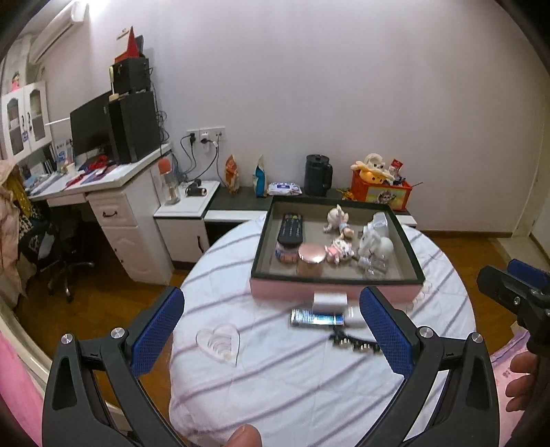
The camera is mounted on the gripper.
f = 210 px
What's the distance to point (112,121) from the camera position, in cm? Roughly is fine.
That's 76 centimeters.

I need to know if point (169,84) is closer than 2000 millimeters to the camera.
Yes

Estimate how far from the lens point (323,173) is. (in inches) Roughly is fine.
I'd say 43 inches.

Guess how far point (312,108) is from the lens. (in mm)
Roughly 1039 millimeters.

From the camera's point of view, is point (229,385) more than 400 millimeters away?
No

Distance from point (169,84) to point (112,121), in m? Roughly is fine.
approx 0.43 meters

